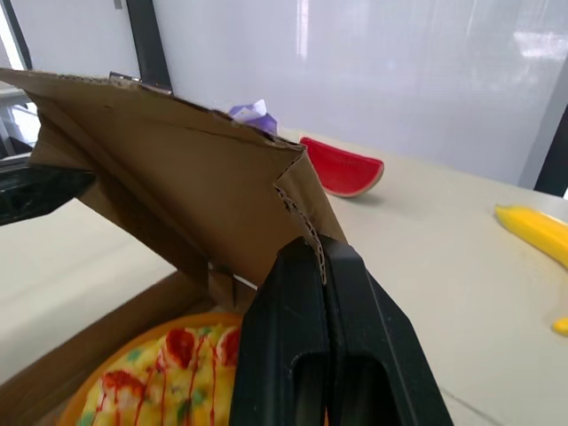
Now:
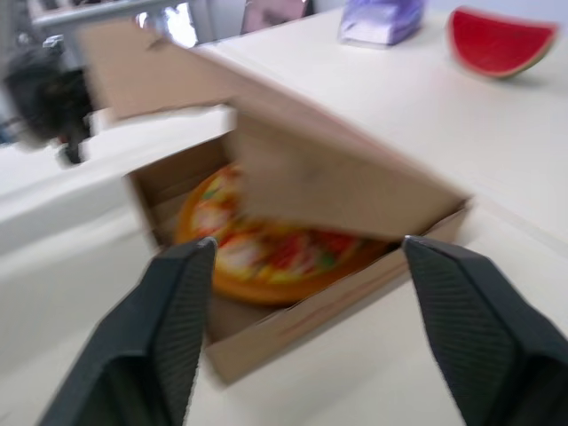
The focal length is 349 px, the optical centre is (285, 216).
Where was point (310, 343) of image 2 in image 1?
out of view
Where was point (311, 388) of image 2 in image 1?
out of view
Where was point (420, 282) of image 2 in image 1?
on the gripper
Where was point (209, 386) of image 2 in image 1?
out of view
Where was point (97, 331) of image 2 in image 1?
on the gripper
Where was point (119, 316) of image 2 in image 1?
on the gripper
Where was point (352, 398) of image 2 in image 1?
out of view
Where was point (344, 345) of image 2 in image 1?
out of view
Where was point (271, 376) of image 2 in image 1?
out of view
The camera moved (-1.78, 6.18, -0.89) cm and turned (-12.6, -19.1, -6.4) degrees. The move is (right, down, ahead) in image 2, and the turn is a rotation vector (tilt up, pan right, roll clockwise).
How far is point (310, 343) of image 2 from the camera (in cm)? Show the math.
In image 1: out of view, so can't triangulate
Depth by eye ≈ 19.8 cm
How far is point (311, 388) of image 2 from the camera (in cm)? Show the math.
In image 1: out of view, so can't triangulate
Depth by eye ≈ 17.9 cm
